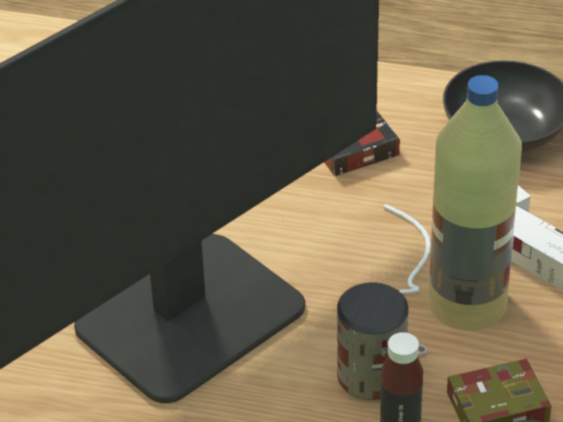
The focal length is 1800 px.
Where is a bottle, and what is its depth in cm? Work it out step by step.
Position in the image: (401, 381)
Edge pixels: (381, 377), (422, 377)
Span in pixels = 422 - 381 = 41 px
Actual span ≈ 4.1 cm
Distance from the camera = focal length × actual span / span in pixels = 1800 × 4.1 / 41 = 180.0 cm
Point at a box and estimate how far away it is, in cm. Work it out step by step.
Position in the image: (499, 394)
Edge pixels: (447, 390), (543, 390)
Span in pixels = 543 - 447 = 96 px
Actual span ≈ 10.0 cm
Distance from the camera = focal length × actual span / span in pixels = 1800 × 10.0 / 96 = 187.5 cm
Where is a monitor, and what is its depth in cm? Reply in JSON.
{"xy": [166, 171], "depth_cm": 183.3}
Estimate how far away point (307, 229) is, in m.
2.10
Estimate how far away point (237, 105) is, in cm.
186.0
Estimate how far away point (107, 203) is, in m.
1.79
